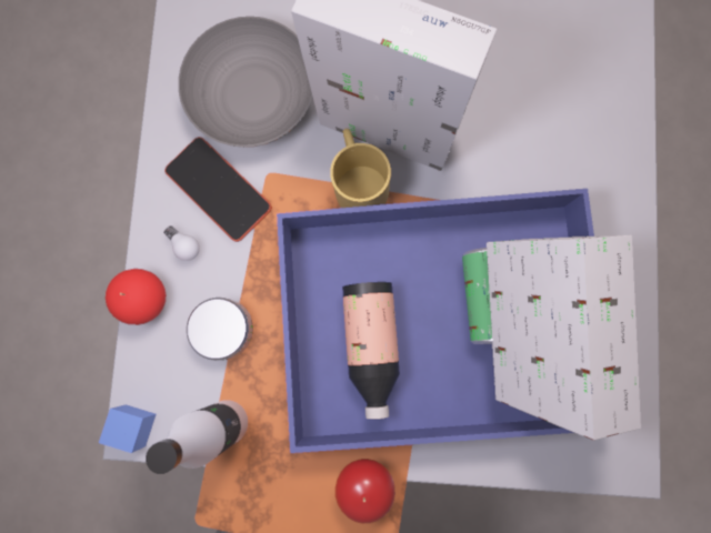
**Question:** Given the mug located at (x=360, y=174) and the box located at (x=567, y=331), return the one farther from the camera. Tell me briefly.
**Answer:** It would be the mug.

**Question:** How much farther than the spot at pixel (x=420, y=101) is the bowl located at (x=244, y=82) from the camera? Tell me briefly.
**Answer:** The gap is 0.212 meters.

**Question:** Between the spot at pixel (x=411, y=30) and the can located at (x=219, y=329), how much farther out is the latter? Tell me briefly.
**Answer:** Roughly 0.214 meters.

